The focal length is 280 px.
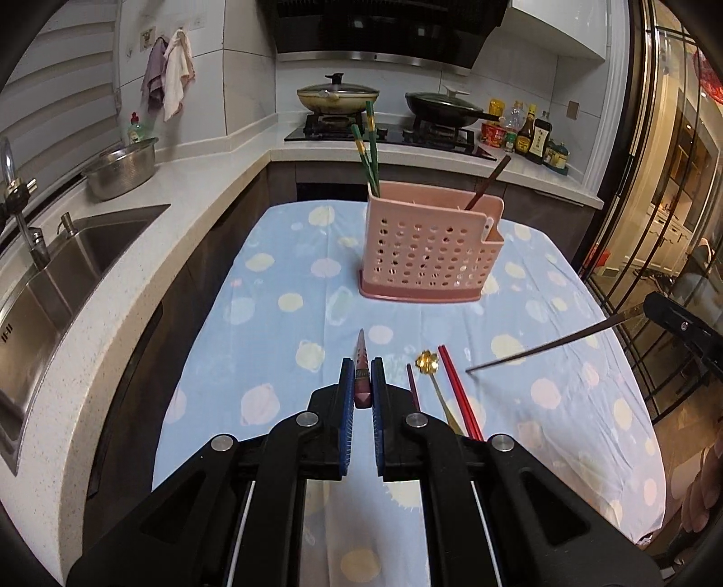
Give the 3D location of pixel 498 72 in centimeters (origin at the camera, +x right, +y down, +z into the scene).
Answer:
(68.1, -110.4, 93.3)

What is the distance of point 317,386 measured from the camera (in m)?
0.278

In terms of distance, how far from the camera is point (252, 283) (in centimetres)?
37.9

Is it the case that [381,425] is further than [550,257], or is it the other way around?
[550,257]

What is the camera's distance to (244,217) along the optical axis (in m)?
0.634

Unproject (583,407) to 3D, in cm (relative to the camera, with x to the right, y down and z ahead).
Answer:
(29.4, 15.3, 25.9)

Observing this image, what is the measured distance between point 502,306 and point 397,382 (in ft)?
0.711

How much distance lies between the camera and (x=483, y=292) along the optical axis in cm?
40.9

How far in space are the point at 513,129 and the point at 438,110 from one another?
52.4cm

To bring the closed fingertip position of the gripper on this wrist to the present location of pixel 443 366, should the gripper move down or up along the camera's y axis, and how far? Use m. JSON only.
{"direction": "down", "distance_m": 0.051}

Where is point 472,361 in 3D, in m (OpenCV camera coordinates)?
(0.134, 0.084, 0.314)

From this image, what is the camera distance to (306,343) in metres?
0.316

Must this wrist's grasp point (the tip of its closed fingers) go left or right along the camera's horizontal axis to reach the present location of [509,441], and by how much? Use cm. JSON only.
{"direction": "right", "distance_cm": 3.9}

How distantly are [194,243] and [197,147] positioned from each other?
1.783 ft

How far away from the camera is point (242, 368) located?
28.3 cm

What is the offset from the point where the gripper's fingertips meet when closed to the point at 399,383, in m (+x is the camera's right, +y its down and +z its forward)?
(0.041, 0.063, 0.158)

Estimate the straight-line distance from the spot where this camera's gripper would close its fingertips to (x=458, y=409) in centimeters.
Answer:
19.4

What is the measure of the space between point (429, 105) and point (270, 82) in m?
0.725

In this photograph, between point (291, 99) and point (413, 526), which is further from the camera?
point (291, 99)

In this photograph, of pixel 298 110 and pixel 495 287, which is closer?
pixel 495 287

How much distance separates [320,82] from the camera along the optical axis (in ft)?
3.371

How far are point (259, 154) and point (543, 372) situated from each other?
827mm

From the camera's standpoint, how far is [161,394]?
319mm

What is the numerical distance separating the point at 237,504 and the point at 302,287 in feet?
1.123

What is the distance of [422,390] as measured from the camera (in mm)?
284

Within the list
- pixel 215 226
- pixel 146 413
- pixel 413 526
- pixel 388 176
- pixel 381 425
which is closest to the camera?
pixel 381 425

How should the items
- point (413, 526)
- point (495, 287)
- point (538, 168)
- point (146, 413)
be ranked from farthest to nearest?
point (538, 168), point (495, 287), point (146, 413), point (413, 526)
